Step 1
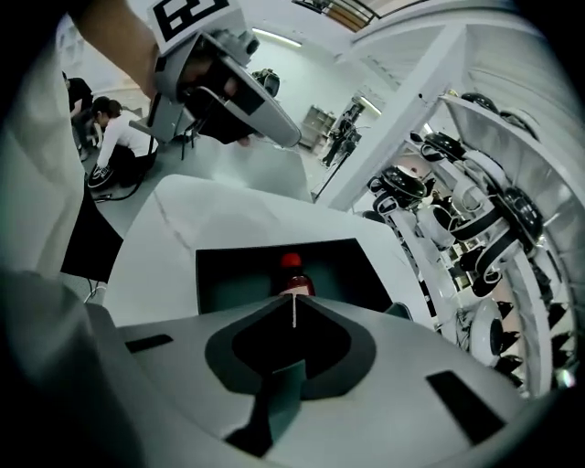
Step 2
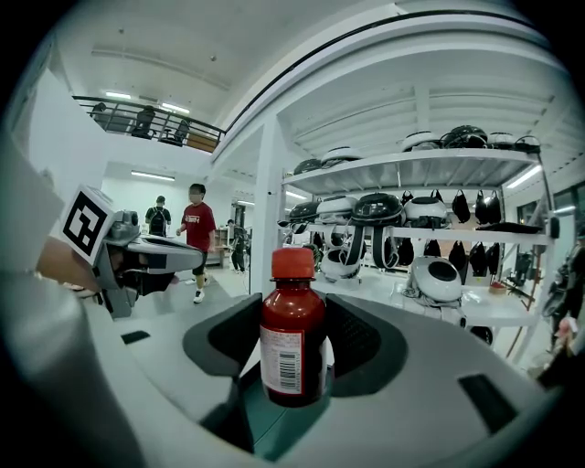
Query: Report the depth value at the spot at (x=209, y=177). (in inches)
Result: 143.0 in
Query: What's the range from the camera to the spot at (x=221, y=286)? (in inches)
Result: 93.9 in
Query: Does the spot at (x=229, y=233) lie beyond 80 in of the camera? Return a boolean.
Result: true
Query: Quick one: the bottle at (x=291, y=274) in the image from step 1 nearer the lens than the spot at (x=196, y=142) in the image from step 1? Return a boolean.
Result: true
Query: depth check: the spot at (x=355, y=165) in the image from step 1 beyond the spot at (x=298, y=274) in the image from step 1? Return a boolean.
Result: true
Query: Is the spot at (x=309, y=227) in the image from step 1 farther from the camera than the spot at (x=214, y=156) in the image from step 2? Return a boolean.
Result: false
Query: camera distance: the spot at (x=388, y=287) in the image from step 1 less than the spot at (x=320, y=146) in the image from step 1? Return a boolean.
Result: true
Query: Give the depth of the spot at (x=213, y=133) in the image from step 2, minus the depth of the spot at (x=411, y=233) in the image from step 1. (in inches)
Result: 97.6 in
